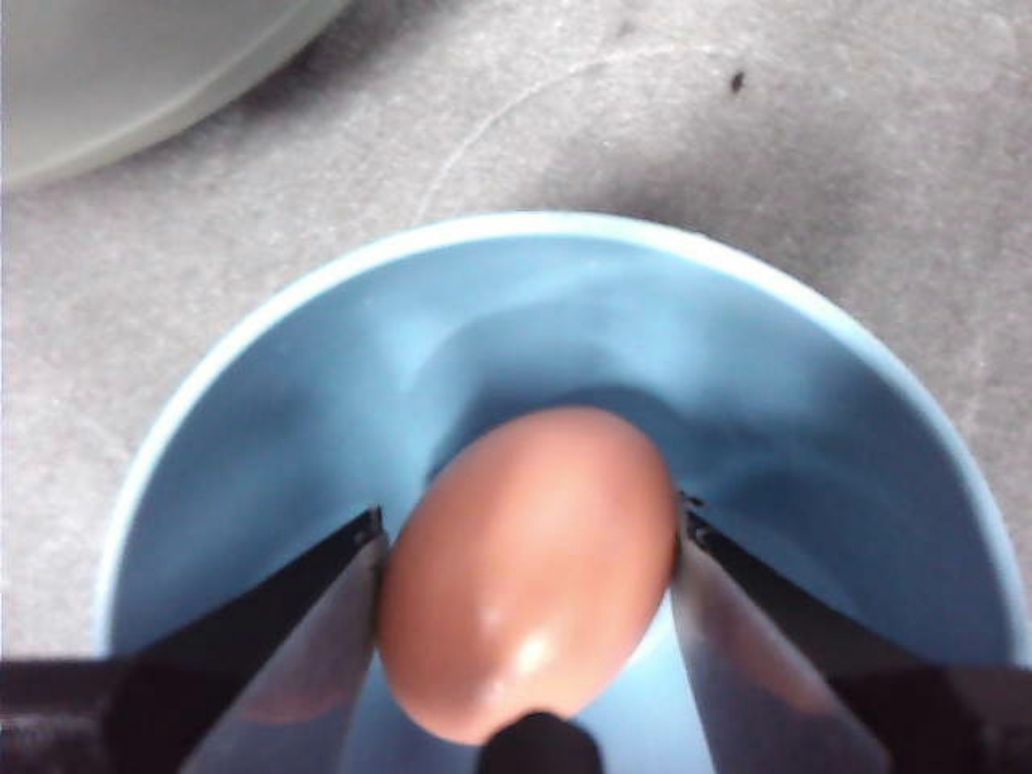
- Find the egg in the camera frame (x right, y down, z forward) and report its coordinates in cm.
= 0.0, 2.7, 10.5
